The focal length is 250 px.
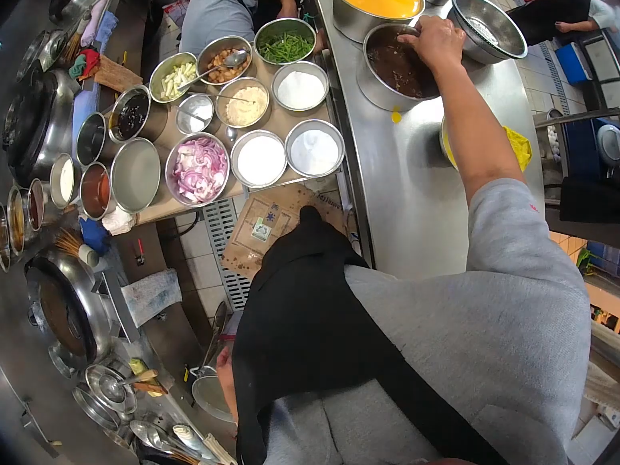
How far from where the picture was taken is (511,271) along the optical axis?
16.5 centimetres

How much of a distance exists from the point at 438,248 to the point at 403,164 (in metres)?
0.205

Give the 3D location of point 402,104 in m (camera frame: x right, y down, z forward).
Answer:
(0.199, -0.280, 0.461)

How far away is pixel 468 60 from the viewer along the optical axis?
0.422 m

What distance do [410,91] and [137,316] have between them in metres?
0.999

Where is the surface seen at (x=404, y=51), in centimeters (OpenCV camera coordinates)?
(20.4, -40.2, 40.6)

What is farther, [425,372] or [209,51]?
[209,51]

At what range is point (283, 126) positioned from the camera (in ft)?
1.800

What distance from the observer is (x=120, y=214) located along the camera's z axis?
1.701 feet

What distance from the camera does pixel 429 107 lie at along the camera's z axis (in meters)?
0.463

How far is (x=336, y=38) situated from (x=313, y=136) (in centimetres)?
24.9

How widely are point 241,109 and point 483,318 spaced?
0.577 meters

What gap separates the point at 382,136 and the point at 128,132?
62.5cm

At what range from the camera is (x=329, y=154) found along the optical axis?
531 millimetres

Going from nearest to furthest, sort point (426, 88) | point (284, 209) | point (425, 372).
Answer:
point (425, 372), point (426, 88), point (284, 209)

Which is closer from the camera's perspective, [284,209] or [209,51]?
[209,51]

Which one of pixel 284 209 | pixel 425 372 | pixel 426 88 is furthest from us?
pixel 284 209

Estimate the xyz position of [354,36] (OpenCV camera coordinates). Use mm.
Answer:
(96, -441, 419)

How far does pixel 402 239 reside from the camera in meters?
0.505

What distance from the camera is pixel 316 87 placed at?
0.487 m

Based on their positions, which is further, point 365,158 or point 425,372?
point 365,158

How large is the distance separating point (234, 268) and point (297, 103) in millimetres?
1088

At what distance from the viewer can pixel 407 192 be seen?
0.497 metres
